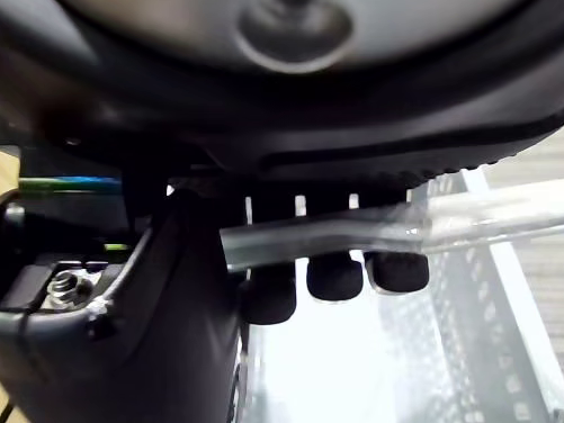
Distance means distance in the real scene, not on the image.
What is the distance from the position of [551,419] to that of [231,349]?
0.551ft

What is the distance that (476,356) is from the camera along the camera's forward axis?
0.23m

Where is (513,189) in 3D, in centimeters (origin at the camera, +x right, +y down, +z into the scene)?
(6.6, -0.6, 10.0)

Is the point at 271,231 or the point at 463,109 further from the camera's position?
the point at 271,231

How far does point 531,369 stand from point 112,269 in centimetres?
20.3

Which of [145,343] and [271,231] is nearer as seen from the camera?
[145,343]

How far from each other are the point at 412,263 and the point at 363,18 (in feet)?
0.26

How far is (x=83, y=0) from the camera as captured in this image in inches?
1.67

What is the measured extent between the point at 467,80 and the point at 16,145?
0.259 ft

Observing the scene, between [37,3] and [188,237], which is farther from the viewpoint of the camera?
[188,237]

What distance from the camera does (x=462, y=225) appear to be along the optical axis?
3.64 inches

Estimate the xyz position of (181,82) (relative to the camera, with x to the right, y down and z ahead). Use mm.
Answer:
(-14, -18, 49)

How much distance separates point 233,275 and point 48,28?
7.0 centimetres

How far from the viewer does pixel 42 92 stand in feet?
0.17

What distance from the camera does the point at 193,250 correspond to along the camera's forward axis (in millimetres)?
73

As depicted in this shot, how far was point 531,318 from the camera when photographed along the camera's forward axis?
18.2cm

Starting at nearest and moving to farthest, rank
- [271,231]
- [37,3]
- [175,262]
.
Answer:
[37,3]
[175,262]
[271,231]

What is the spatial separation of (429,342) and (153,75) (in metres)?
0.33

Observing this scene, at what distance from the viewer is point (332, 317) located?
338 mm

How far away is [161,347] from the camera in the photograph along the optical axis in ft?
0.20

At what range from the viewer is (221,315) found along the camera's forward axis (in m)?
0.09

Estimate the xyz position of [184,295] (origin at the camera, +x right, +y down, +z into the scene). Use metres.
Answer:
(-0.020, 0.017, 0.069)

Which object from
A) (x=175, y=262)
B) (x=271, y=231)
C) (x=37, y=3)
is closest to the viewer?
(x=37, y=3)
